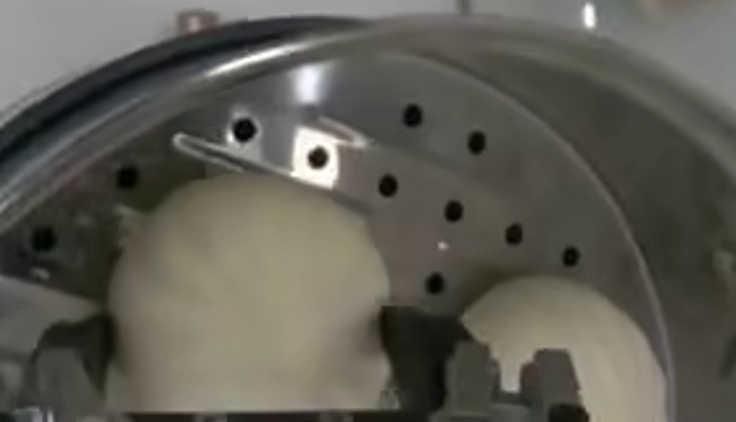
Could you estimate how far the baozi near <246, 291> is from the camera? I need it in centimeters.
roughly 22.9 cm
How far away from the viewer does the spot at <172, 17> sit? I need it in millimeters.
roughly 374 mm
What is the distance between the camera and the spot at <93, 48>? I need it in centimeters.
roughly 35.9 cm
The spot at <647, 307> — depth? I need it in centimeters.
roughly 31.5 cm
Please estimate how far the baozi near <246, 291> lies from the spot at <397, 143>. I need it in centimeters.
roughly 7.0 cm
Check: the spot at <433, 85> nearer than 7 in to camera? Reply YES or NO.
NO
